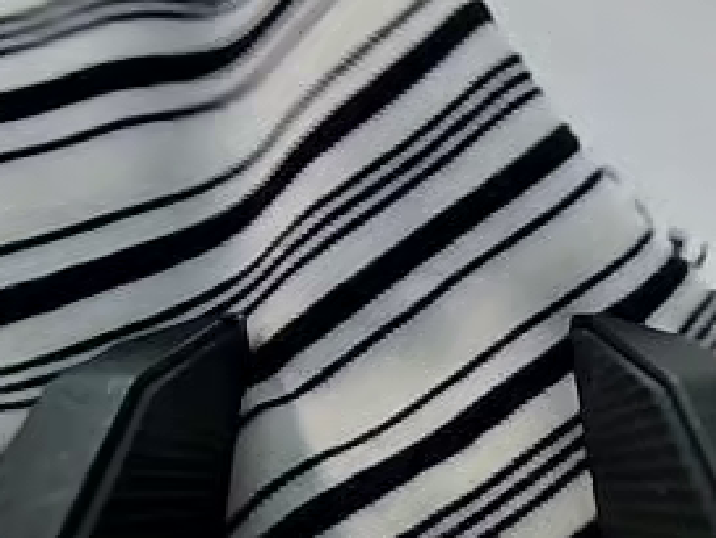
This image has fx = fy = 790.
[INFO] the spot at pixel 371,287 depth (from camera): 4 inches
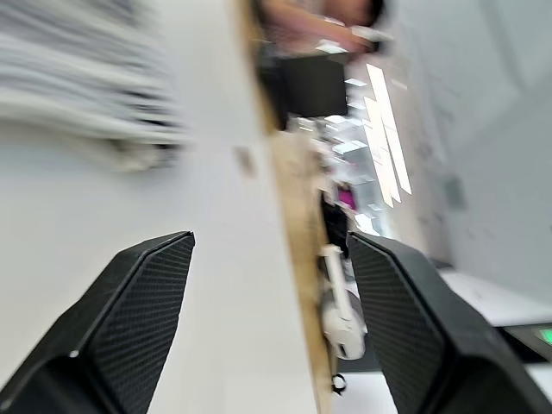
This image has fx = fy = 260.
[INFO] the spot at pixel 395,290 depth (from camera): 3 inches
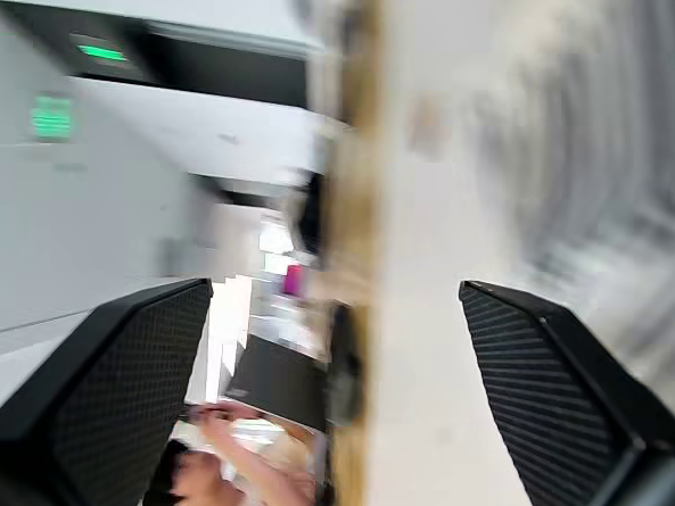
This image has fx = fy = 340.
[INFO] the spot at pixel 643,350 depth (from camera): 4 inches
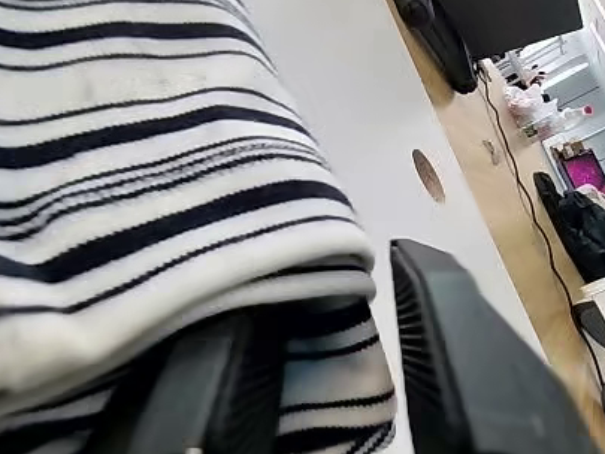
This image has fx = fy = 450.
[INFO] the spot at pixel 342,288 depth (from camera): 3 inches
